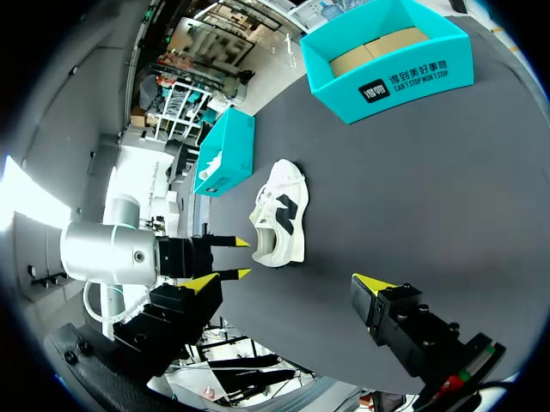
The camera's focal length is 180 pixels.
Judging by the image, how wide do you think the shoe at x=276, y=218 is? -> 12.5 cm.
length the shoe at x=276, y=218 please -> 28.2 cm.
